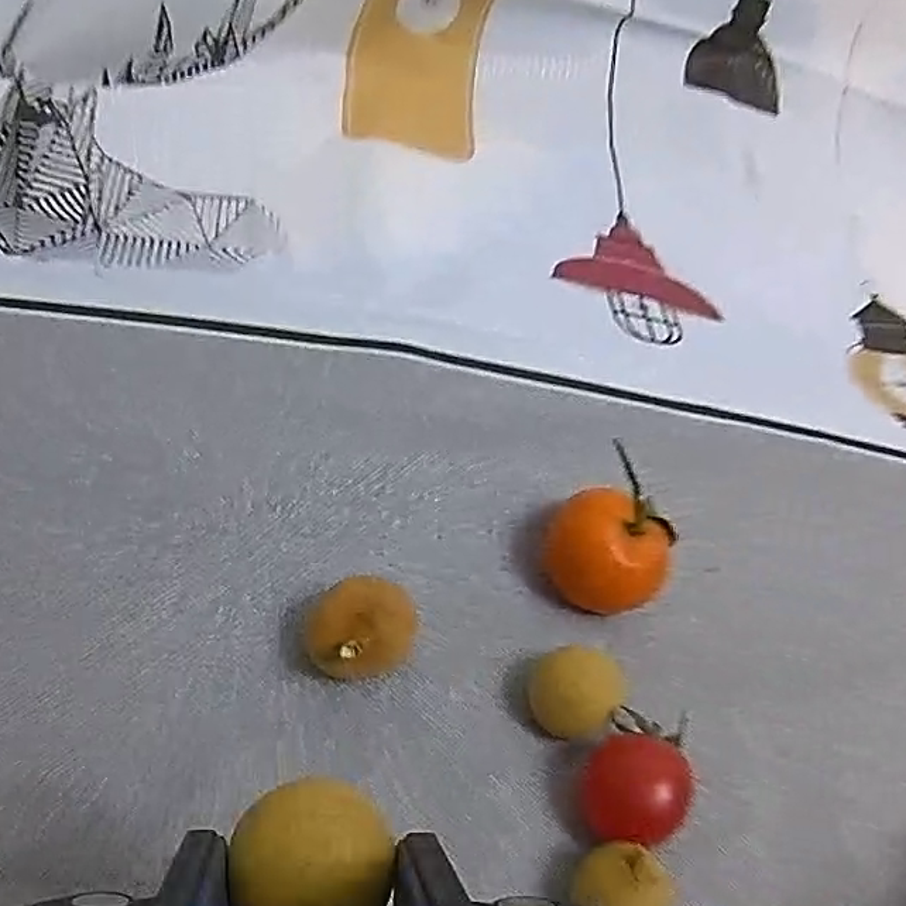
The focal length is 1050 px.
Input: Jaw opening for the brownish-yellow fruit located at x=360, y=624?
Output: ~32 mm
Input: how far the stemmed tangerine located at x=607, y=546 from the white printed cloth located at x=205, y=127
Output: ~245 mm
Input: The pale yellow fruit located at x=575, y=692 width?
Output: ~28 mm
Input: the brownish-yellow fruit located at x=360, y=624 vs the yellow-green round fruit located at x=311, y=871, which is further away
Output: the brownish-yellow fruit
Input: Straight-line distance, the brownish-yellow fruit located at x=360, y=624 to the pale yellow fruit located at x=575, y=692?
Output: ~62 mm
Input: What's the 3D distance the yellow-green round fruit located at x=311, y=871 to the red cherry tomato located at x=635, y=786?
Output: ~156 mm
